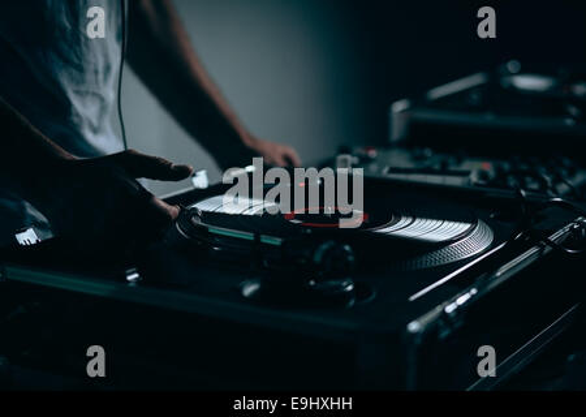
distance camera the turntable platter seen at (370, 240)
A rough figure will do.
121 cm
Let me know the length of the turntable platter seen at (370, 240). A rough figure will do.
32 cm
